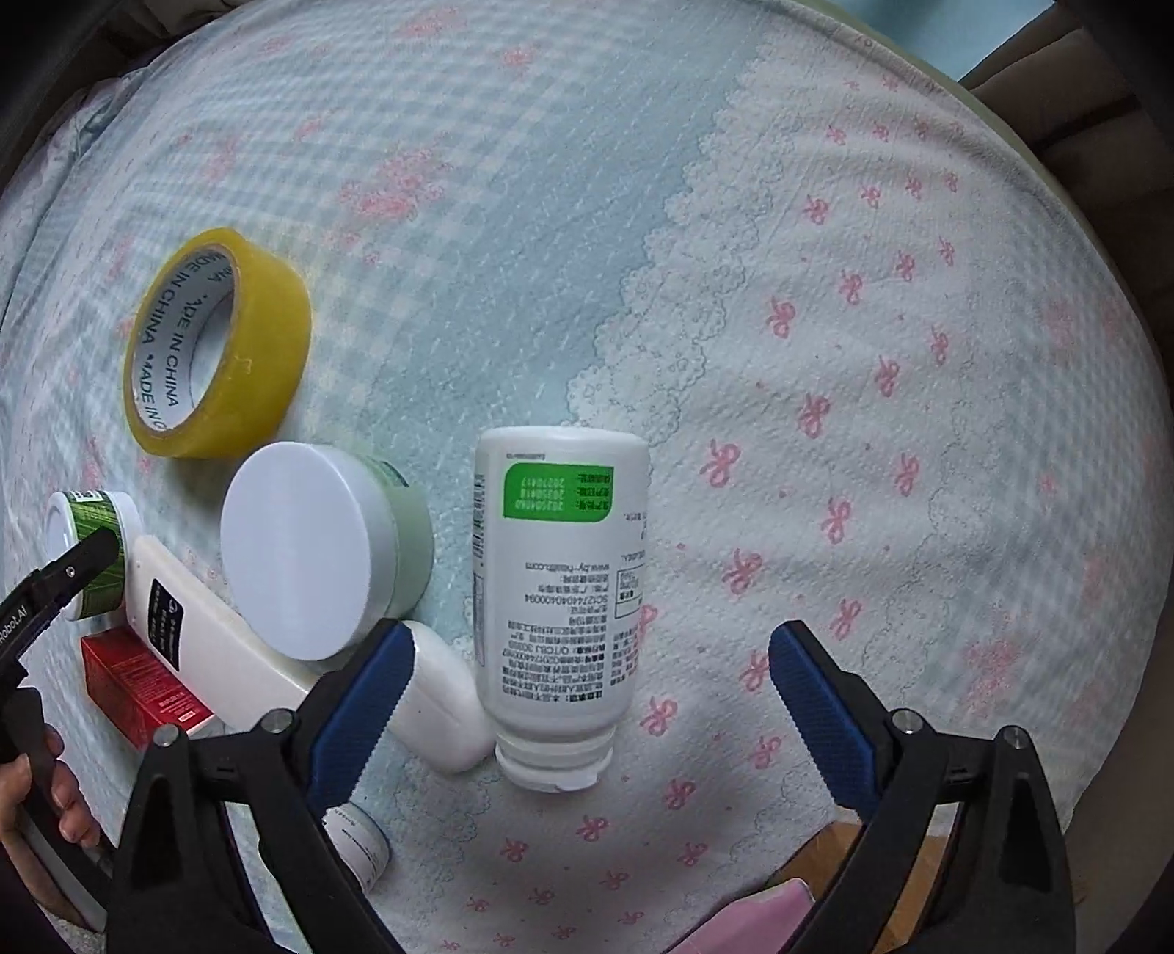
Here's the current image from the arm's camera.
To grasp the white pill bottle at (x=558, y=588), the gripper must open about 0.046m.
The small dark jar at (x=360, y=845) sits 0.137m from the camera.
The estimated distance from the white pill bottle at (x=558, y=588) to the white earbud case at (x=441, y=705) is 0.069m.
